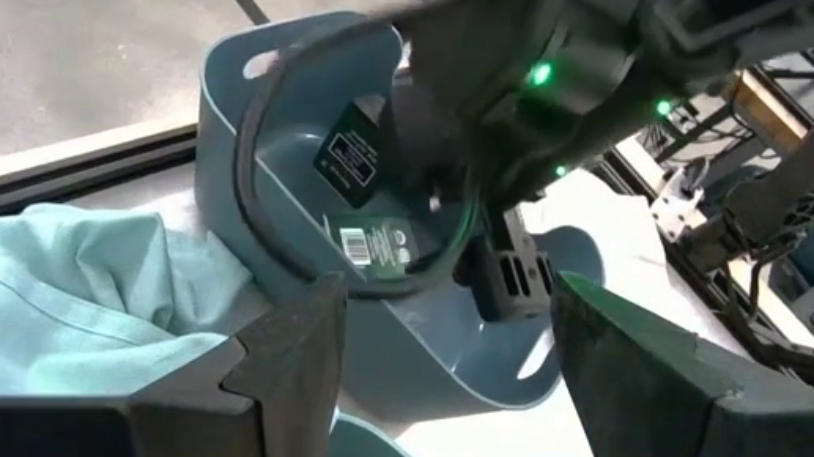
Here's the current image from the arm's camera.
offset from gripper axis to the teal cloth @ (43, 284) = left by 0.19 meters and down by 0.07 meters
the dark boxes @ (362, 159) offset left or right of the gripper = left by 0.05 meters
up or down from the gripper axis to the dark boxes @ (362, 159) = down
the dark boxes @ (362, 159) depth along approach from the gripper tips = 0.30 meters
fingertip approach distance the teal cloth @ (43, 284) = 0.13 meters
